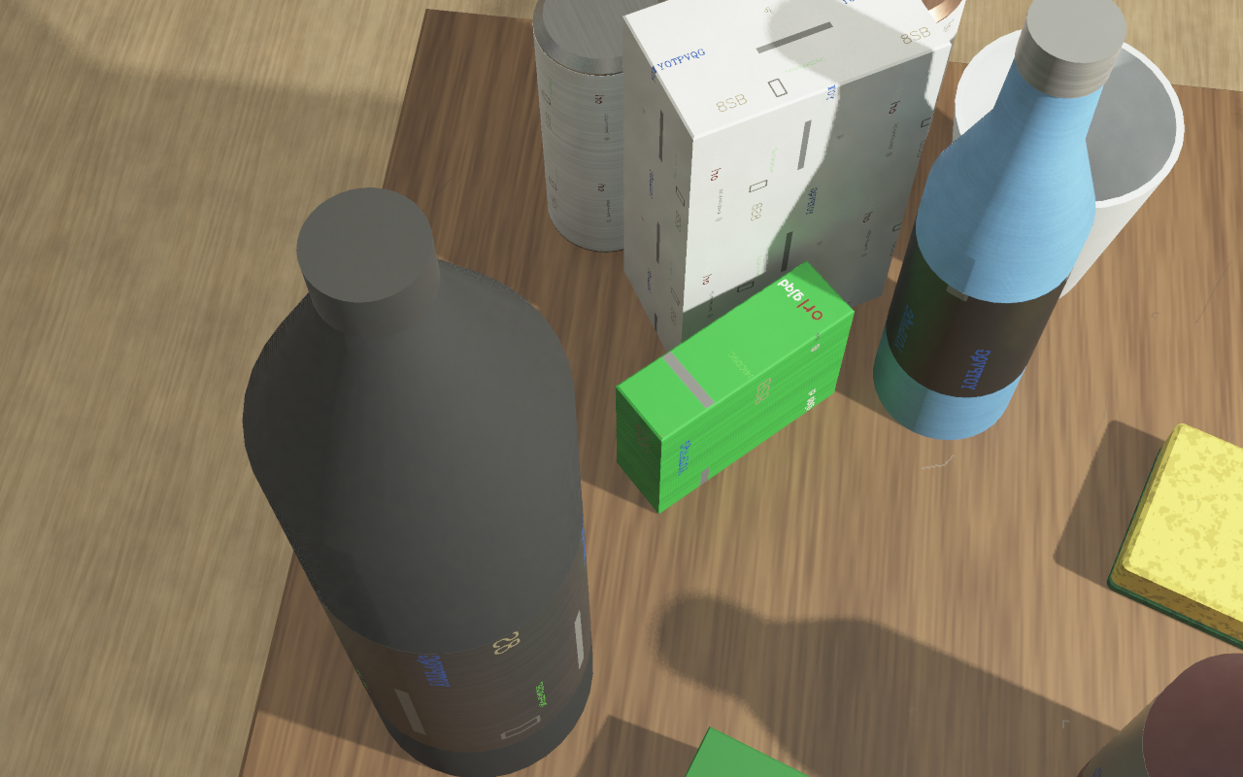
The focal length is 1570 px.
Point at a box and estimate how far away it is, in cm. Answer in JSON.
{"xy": [769, 147], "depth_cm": 55.4}
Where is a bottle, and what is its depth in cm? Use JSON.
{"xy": [999, 230], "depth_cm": 53.6}
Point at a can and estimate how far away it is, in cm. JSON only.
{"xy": [583, 116], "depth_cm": 62.0}
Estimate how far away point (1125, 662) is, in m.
0.623
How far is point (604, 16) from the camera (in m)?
0.603
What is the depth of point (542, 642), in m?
0.496
